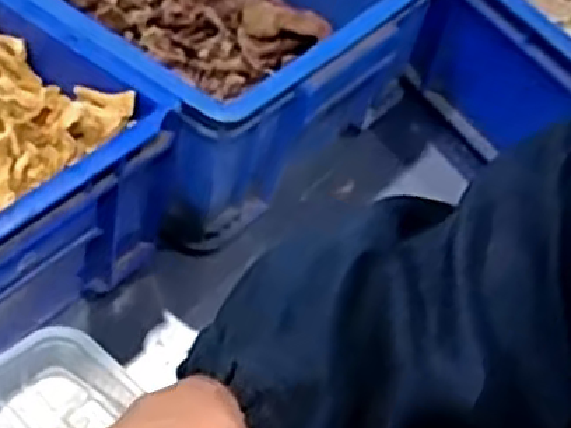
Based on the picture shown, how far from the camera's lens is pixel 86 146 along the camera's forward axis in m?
0.515

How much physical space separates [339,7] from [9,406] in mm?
460

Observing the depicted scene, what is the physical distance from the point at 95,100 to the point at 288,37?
21.3 cm

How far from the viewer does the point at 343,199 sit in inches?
26.42

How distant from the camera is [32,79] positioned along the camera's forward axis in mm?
561

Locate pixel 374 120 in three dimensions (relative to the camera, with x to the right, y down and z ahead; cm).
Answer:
(6.5, -7.2, 72.1)

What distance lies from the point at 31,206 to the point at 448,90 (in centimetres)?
39.3

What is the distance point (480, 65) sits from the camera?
0.692 m

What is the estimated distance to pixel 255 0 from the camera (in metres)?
0.733

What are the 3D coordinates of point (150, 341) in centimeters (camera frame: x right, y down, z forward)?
(-8.3, 7.8, 55.2)

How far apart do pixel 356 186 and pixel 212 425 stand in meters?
0.384

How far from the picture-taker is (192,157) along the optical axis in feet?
1.862

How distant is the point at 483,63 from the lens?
688 millimetres

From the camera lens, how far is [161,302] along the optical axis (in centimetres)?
58.1

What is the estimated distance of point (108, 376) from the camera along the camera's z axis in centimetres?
41.8

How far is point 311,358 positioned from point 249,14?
18.79 inches

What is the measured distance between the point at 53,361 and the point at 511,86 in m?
0.396

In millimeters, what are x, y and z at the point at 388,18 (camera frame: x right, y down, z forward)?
(66, -130, 625)
